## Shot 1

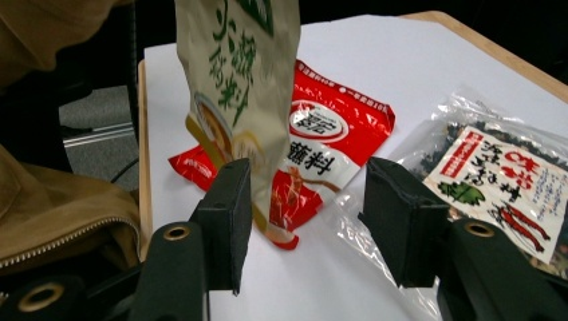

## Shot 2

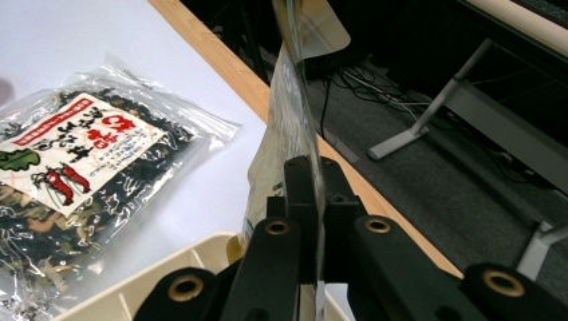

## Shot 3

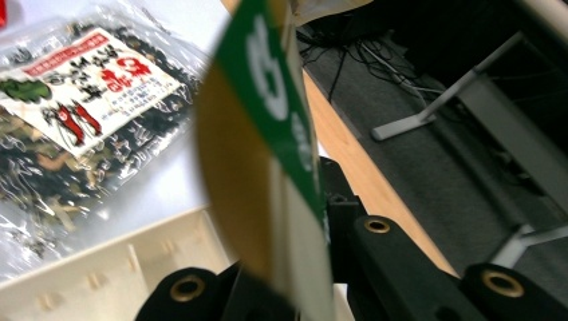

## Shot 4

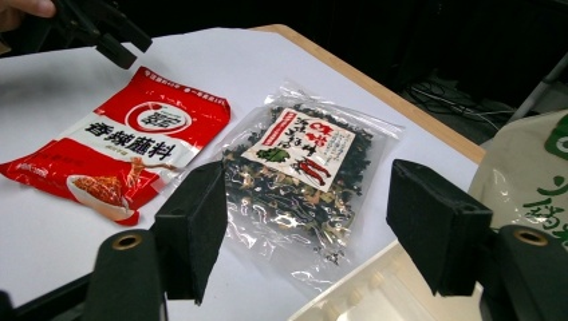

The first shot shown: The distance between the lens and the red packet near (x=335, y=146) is 303 millimetres.
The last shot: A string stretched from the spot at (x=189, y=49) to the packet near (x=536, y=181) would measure 527 millimetres.
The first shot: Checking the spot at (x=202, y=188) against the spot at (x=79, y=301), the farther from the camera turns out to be the spot at (x=202, y=188).
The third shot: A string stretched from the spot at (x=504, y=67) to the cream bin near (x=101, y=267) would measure 1760 millimetres.
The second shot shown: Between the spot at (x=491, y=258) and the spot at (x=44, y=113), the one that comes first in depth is the spot at (x=44, y=113).
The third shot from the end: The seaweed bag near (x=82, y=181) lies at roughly 241 millimetres from the camera.
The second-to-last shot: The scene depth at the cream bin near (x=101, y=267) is 187 millimetres.
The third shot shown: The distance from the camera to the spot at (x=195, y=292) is 56 millimetres.
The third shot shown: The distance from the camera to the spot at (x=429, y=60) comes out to 1797 millimetres.
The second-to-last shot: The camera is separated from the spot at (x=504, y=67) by 1388 millimetres.
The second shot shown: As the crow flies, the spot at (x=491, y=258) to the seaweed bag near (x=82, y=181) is 1478 millimetres.
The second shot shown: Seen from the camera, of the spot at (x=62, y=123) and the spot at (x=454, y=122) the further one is the spot at (x=454, y=122).
